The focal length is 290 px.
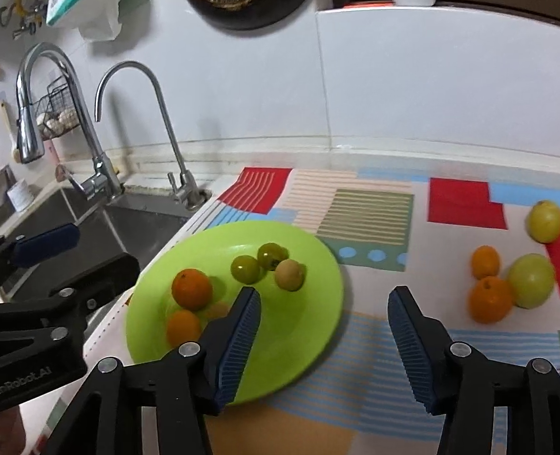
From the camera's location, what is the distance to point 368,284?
0.267 m

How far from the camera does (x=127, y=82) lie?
0.513m

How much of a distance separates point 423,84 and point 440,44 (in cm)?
6.0

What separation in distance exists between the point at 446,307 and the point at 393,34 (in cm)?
31.9

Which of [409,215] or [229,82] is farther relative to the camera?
[229,82]

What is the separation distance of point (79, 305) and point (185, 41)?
1.520 ft

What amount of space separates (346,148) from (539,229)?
0.289m

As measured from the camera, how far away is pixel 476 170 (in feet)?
1.080

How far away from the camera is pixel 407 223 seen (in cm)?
32.1

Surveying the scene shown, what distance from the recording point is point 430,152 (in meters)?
0.359

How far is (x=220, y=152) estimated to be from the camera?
1.671ft

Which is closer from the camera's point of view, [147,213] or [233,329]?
[233,329]

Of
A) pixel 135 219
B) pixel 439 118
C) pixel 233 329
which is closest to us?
pixel 233 329

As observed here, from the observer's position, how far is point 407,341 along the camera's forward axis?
0.088 metres

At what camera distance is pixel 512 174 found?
0.305 metres

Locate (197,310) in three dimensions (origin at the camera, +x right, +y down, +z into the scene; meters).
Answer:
(-0.082, 0.081, 0.274)

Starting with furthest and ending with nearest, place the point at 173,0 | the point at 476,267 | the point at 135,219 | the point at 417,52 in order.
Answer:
the point at 135,219 > the point at 173,0 > the point at 417,52 > the point at 476,267

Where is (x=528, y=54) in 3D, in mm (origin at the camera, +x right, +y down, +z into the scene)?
(294, -213, 213)

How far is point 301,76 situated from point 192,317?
1.104 feet

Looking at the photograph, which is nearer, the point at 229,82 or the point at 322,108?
the point at 322,108

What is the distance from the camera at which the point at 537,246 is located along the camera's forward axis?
0.238 m

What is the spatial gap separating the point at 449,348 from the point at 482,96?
1.170 ft

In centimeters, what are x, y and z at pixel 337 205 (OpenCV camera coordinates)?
(7.4, -2.9, 37.5)
